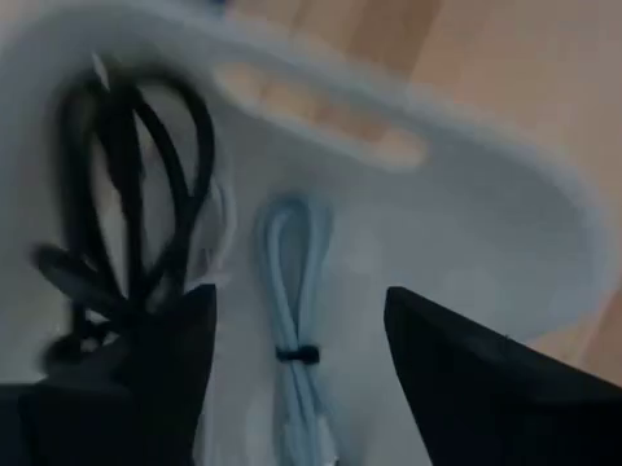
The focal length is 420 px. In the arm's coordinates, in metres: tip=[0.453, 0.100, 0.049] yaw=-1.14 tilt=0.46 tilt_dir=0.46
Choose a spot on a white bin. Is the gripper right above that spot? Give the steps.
White bin: at (526, 220)
Going straight down, the gripper lands at: (300, 302)
Error right in the picture ≈ 0.087 m
Error up in the picture ≈ 0.029 m
Picture right, in the arm's axes = (cos(yaw), sin(yaw)) = (cos(-1.14), sin(-1.14)) = (0.418, -0.909)
Picture up, in the arm's axes = (-sin(yaw), cos(yaw)) = (0.909, 0.418)
Move = error right × picture right + error up × picture up = 0.087 × (0.418, -0.909) + 0.029 × (0.909, 0.418) = (0.063, -0.067) m
Target = tip + move = (0.453, 0.100) + (0.063, -0.067) = (0.516, 0.033) m
Length of the move = √(0.063² + (-0.067)²) = 0.092 m
Lined up (within 0.02 m)? 0.092 ≥ 0.02, so no
